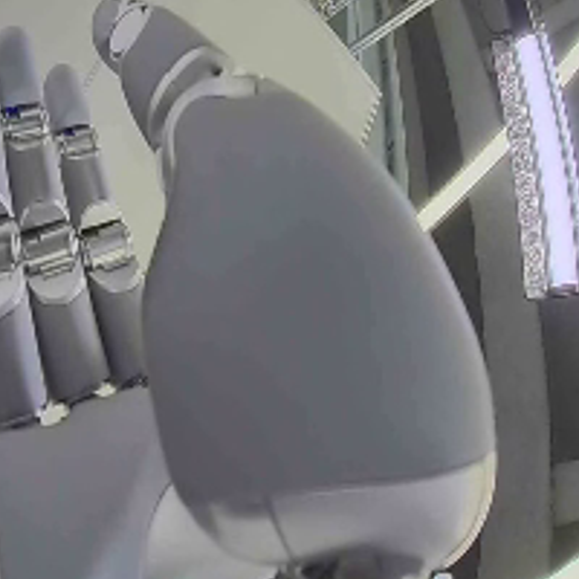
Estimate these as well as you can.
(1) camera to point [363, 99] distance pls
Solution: 1.86 meters
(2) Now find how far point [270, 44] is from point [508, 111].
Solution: 1.13 meters
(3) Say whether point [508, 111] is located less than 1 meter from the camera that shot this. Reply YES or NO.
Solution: YES
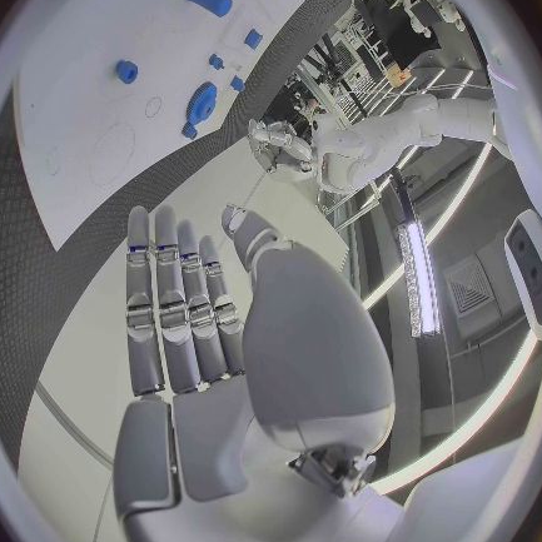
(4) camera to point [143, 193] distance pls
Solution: 0.24 meters
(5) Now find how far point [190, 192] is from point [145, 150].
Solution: 1.11 meters
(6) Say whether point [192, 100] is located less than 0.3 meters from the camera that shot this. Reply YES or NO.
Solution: YES
